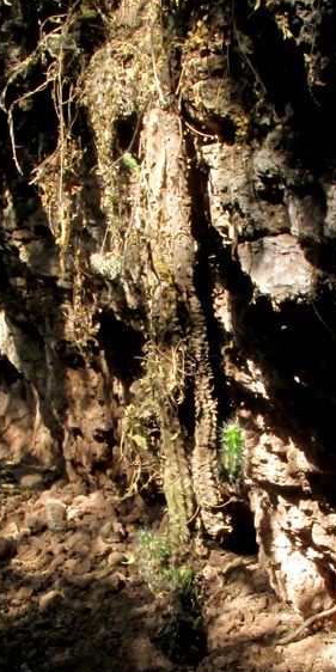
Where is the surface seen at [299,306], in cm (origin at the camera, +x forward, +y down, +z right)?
(228, -9, 39)

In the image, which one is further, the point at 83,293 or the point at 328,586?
the point at 83,293

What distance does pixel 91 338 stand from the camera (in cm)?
408

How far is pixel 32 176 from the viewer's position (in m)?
3.84

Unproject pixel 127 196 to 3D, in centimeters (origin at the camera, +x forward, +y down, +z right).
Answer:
(315, -57, -17)

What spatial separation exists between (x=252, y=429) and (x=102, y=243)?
110 cm

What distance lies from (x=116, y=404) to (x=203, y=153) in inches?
76.7

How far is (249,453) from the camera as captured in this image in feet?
10.4

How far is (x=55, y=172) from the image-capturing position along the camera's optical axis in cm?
345

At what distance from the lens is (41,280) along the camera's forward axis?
4.29 metres

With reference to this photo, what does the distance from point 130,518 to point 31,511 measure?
75 centimetres

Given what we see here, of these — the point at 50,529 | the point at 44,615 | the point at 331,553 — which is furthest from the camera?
the point at 50,529

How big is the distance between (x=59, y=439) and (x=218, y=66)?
310 centimetres

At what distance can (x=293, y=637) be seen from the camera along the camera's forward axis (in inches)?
121

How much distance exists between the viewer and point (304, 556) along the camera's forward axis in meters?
3.15

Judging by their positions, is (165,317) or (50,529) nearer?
(165,317)

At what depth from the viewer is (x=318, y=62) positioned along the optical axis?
1993 mm

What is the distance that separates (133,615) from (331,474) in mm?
1311

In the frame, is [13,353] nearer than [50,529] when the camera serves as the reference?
No

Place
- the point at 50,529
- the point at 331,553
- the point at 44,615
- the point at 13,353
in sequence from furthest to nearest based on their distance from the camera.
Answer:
the point at 13,353 > the point at 50,529 > the point at 44,615 > the point at 331,553

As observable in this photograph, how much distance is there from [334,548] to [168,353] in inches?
39.4

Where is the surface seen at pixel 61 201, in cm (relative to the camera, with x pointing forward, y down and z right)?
(335, -58, -46)

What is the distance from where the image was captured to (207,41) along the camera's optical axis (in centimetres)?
248
